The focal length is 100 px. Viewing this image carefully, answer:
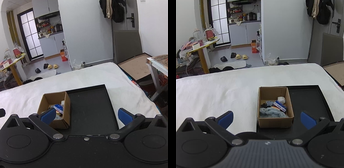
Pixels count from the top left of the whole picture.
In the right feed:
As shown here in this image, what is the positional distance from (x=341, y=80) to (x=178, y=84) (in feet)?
5.040

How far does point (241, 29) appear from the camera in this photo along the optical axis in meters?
2.463

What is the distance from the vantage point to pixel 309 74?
30.92 inches

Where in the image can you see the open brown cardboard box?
(275, 105)

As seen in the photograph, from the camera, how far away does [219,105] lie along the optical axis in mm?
595

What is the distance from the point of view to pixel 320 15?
105.4cm

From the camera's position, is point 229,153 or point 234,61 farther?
point 234,61

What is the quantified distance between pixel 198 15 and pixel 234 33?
4.399ft

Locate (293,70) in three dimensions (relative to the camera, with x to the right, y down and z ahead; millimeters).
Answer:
(289, -121, 863)

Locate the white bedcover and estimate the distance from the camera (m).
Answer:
(213, 91), 0.699 m

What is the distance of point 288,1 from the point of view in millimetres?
1214

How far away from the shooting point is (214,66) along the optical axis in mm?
1920

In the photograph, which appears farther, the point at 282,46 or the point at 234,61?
the point at 234,61

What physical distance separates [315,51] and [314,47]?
0.200ft

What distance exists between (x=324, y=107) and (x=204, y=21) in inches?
141.40

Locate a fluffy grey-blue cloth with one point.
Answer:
(271, 113)

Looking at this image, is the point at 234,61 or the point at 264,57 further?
the point at 234,61

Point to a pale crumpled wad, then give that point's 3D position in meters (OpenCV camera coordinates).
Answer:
[281, 99], at (0.116, 0.085, 0.544)

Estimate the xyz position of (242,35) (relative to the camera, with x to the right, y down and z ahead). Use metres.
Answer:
(-0.504, -1.332, 2.580)

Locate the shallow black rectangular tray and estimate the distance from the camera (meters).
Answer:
[308, 98], 0.576 meters

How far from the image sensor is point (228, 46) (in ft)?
9.686

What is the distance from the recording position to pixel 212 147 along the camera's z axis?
0.049 metres
